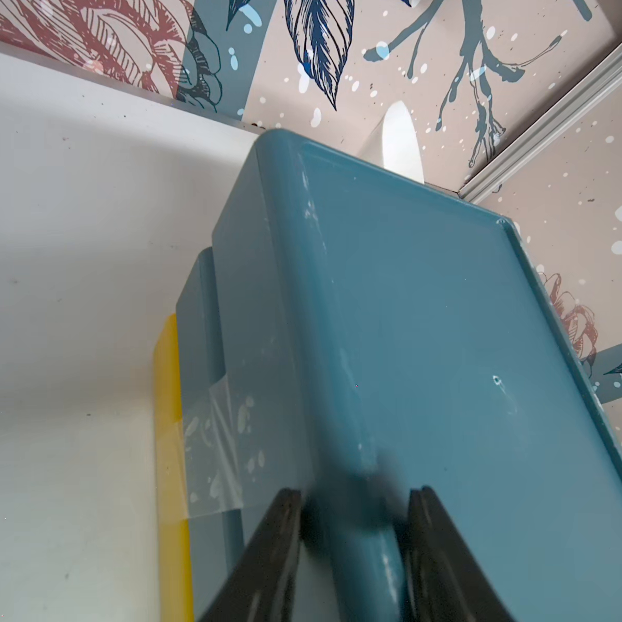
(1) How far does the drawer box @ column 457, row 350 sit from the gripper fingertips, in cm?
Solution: 8.1 centimeters
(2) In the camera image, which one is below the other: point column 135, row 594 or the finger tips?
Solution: point column 135, row 594
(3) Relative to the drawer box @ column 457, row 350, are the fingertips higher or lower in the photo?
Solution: lower
